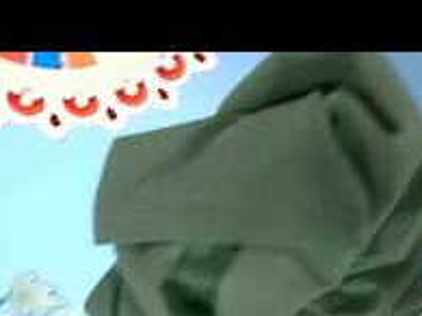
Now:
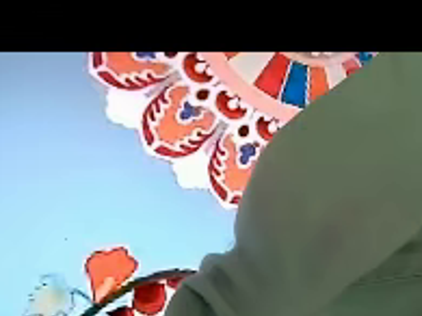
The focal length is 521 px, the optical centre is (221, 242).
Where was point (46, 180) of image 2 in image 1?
out of view
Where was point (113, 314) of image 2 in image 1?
out of view
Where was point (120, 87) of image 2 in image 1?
out of view
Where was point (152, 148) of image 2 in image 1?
out of view
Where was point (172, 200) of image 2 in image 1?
out of view
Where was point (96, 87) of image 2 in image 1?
out of view
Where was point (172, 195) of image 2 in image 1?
out of view
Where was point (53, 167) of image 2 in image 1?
out of view
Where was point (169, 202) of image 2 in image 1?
out of view
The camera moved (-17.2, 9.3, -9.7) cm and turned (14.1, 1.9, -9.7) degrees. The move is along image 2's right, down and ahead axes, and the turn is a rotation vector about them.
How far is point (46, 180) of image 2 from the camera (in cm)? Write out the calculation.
Same point in image 1: out of view, so can't triangulate
Depth ≈ 41.9 cm
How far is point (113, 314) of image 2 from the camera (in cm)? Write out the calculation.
Same point in image 1: out of view, so can't triangulate
Depth ≈ 42.1 cm
